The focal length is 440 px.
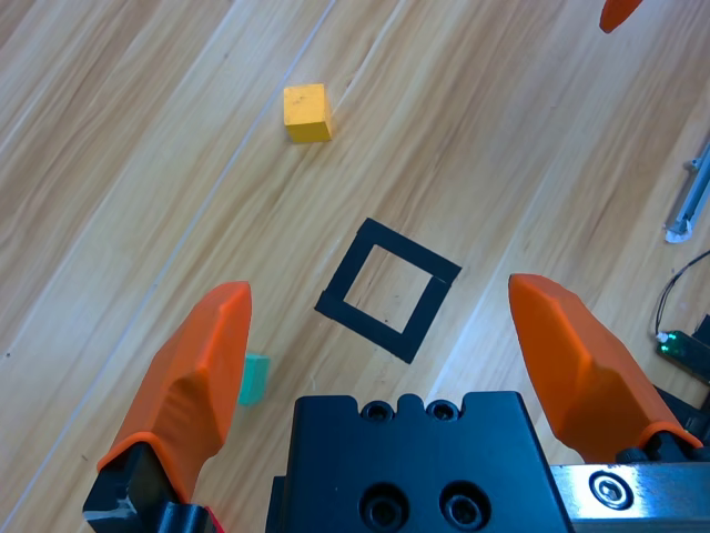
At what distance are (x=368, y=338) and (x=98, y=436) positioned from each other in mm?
278

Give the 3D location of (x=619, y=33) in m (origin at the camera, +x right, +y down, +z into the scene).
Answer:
(0.267, -0.237, 0.433)

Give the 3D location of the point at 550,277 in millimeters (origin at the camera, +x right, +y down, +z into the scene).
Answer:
(180, 7, 398)

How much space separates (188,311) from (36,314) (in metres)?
0.166

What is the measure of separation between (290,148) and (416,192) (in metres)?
0.137

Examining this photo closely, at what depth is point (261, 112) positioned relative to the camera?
0.457 metres

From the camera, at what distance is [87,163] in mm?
470

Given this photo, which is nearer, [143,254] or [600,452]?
[600,452]

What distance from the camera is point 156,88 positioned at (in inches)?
18.74

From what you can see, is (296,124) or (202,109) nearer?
(296,124)

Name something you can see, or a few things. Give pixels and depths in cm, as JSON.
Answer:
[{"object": "strip", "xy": [695, 194], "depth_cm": 38.9}, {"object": "yellow cube", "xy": [306, 113], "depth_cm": 40.8}, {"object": "black tape square", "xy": [344, 268], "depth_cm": 42.0}]

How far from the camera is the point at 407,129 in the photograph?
43.7 cm

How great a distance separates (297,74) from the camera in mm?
460

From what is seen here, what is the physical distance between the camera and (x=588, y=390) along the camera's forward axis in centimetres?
10.1

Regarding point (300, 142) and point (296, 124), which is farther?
point (300, 142)

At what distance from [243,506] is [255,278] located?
0.686 feet

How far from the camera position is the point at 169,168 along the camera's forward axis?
45.8 cm

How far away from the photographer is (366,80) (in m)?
0.452
